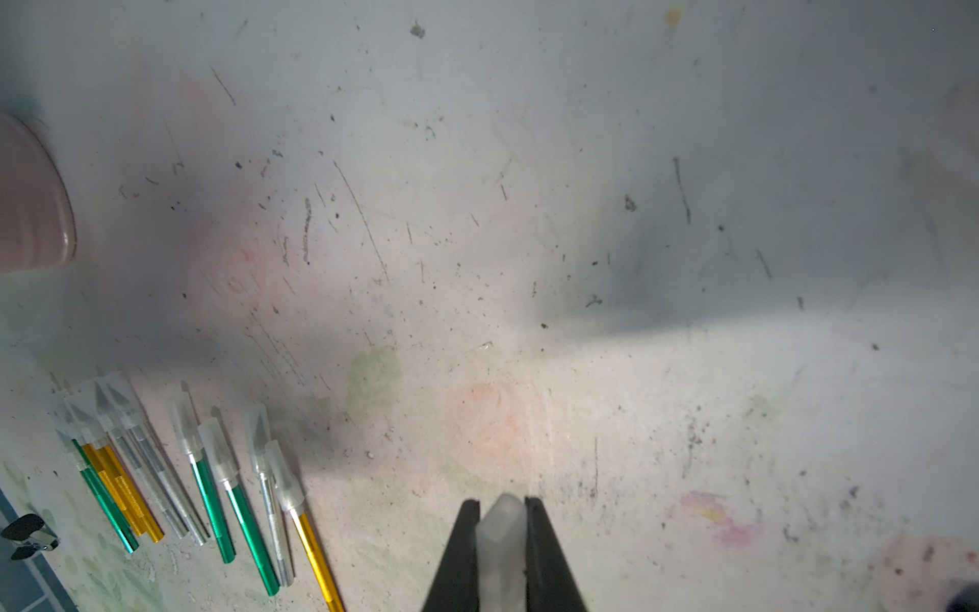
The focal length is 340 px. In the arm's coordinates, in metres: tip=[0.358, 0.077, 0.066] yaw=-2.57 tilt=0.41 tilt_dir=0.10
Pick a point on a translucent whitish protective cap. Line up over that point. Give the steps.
Translucent whitish protective cap: at (500, 541)
Spot straight below the gripper: (543, 409)
Error right in the picture ~ 0.007 m (measured parallel to the ground, though from here the point appears left of the landing spot)
Error up in the picture ~ 0.009 m (measured parallel to the ground, though from here the point appears below the landing spot)
Picture right, in the arm's axes = (cos(yaw), sin(yaw)) = (cos(-2.57), sin(-2.57)) = (-0.841, -0.541)
Picture up, in the arm's axes = (-sin(yaw), cos(yaw)) = (0.541, -0.841)
Move = error right * picture right + error up * picture up = 0.007 * (-0.841, -0.541) + 0.009 * (0.541, -0.841) = (-0.001, -0.011) m
Goal = tip + move = (0.358, 0.077) + (-0.001, -0.011) = (0.357, 0.066) m
Distance to move = sqrt((-0.001)**2 + (-0.011)**2) = 0.011 m
Lined up before moving (within 0.02 m)? 0.011 < 0.02, so yes
